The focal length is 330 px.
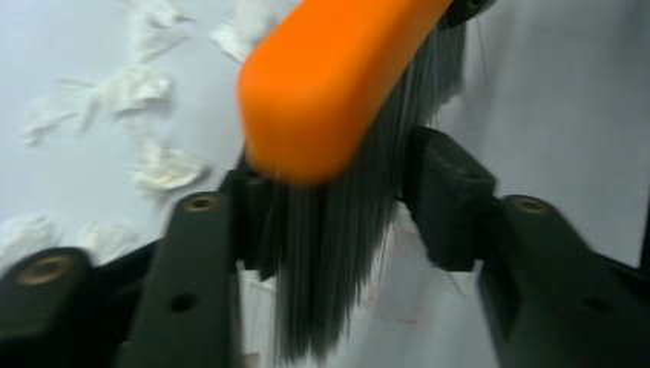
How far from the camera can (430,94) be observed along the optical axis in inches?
4.29

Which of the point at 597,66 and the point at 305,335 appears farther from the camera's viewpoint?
the point at 597,66

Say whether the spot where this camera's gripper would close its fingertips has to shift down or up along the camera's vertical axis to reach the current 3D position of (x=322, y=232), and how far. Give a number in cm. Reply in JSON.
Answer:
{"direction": "down", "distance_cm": 1.7}

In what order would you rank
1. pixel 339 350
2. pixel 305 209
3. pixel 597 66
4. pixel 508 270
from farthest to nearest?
pixel 597 66 → pixel 339 350 → pixel 305 209 → pixel 508 270

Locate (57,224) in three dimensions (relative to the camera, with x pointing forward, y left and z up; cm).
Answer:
(20.7, 16.8, -2.5)

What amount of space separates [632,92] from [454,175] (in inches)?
6.85

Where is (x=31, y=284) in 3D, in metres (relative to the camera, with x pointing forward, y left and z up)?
(0.057, 0.050, -0.017)

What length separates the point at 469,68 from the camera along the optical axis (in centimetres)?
19.8

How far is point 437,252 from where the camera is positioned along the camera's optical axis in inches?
3.37

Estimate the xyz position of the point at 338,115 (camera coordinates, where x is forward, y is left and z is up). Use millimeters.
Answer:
(69, -3, 14)

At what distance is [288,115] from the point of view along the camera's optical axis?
6.9 centimetres

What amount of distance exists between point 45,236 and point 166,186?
83 mm

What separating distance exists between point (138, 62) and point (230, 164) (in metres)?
0.114

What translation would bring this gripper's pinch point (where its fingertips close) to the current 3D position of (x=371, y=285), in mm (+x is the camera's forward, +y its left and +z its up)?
(60, -19, -56)

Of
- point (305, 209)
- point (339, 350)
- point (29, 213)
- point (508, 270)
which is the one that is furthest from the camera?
point (29, 213)

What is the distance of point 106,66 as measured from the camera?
24.3 cm

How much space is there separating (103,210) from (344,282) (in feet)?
0.589

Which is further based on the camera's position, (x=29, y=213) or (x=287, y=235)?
(x=29, y=213)

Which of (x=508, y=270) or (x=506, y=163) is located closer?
(x=508, y=270)

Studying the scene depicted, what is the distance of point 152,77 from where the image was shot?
231 mm

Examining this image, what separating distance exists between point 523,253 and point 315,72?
0.174 ft

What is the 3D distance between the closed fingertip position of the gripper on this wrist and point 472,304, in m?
0.103

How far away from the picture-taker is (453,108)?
192 millimetres

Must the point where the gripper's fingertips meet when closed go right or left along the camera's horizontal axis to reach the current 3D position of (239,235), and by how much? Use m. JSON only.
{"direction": "left", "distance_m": 0.027}

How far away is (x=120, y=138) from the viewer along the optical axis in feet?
0.723

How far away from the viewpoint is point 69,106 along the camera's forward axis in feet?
0.773

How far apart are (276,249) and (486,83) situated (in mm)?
168
